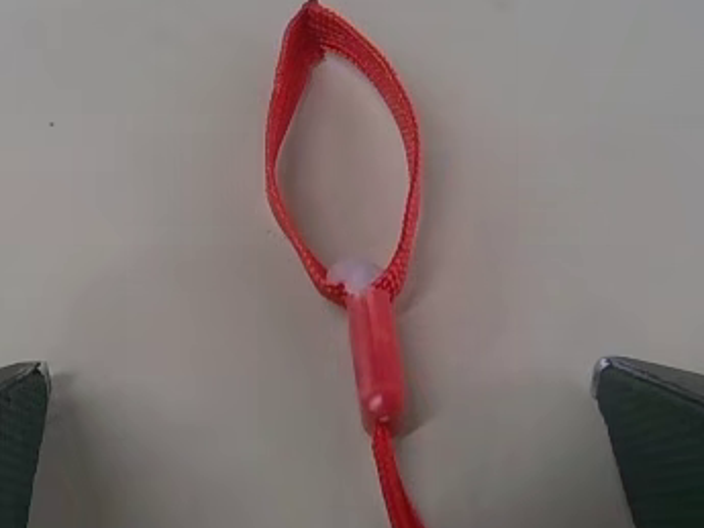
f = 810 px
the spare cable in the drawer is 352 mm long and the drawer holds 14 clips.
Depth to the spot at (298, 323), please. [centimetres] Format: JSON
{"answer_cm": 11.0}
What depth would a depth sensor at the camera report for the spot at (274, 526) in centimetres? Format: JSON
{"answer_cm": 9.7}
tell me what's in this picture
a red looped strap with a small smooth tube on it lies on a plain pale surface, with dark gripper fingers at the lower left and right edges.
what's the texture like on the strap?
it has a woven, fabric-like texture.
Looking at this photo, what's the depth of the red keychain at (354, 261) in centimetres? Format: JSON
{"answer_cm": 11.2}
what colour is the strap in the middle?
red
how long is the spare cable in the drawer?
the spare cable is 352 mm long.
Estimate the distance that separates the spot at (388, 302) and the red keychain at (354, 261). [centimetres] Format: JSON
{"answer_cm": 0.9}
